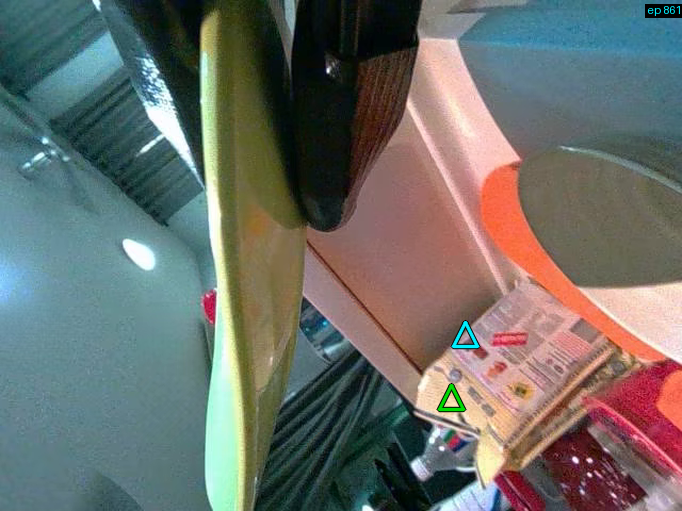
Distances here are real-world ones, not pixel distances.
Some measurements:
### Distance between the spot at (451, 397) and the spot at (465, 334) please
2.9 inches

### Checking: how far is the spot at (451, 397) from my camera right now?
19.7 inches

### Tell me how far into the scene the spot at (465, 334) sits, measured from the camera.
20.1 inches

